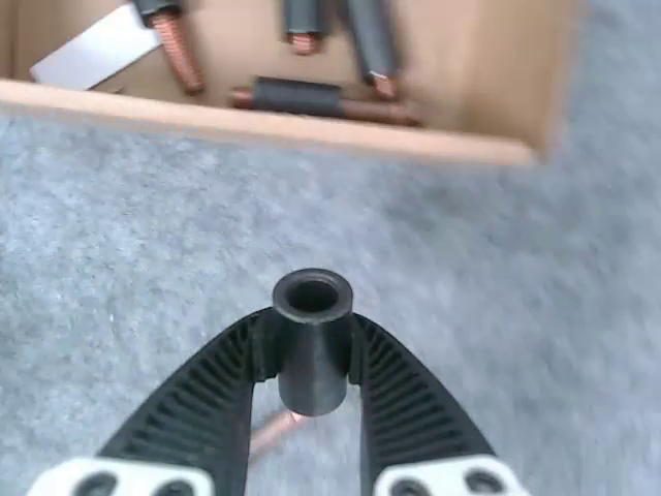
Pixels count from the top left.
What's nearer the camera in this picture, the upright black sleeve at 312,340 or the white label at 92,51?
The closer one is the upright black sleeve.
